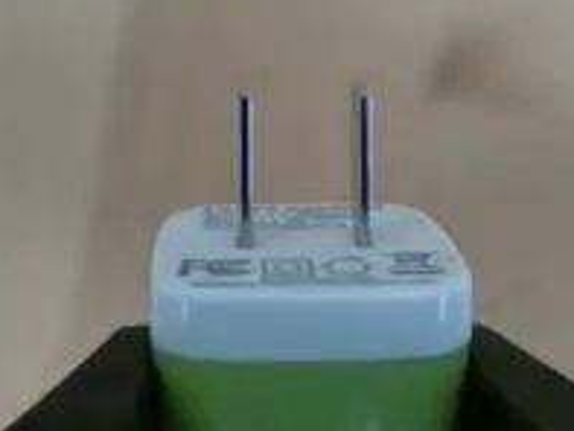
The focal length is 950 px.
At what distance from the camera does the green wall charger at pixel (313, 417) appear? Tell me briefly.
Roughly 8.8 cm from the viewpoint.
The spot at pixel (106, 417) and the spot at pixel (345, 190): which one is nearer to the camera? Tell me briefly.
The spot at pixel (106, 417) is the nearer one.
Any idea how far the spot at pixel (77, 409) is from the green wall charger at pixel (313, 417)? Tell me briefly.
Roughly 2.2 cm in a straight line.
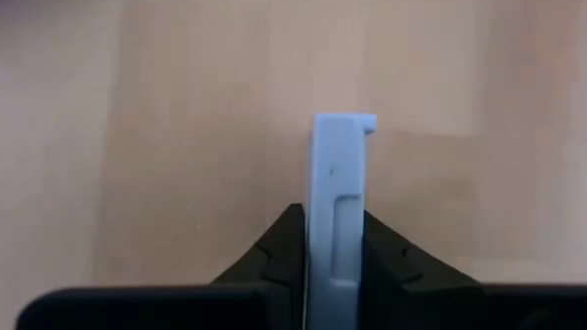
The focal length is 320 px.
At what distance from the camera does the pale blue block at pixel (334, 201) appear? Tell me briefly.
Roughly 8.0 cm from the viewpoint.
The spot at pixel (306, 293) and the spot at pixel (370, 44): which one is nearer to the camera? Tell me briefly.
The spot at pixel (306, 293) is the nearer one.
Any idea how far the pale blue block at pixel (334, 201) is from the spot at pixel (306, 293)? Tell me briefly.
Roughly 2.3 cm in a straight line.
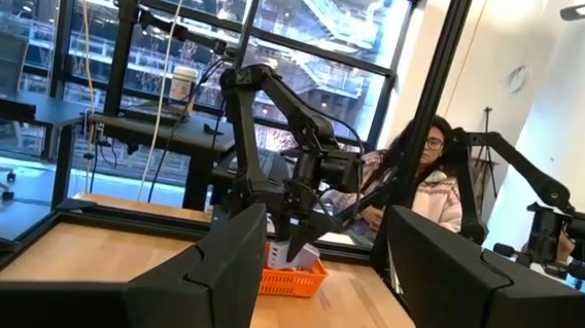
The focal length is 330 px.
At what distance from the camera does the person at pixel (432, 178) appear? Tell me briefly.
Roughly 148.9 cm from the viewpoint.
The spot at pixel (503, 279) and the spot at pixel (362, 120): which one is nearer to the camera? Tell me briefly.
The spot at pixel (503, 279) is the nearer one.
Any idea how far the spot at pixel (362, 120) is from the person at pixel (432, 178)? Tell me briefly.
Roughly 242.5 cm in a straight line.
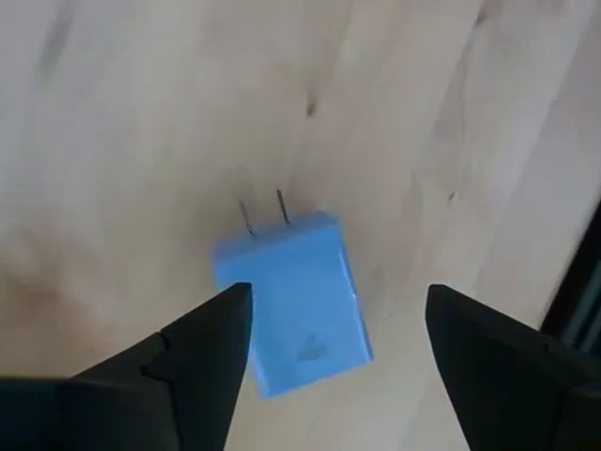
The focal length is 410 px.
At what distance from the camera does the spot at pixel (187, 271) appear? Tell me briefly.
Roughly 16.3 cm from the viewpoint.
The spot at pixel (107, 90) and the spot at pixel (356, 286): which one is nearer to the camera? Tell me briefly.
The spot at pixel (107, 90) is the nearer one.
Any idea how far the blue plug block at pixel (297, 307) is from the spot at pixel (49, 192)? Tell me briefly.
Roughly 10.0 cm in a straight line.
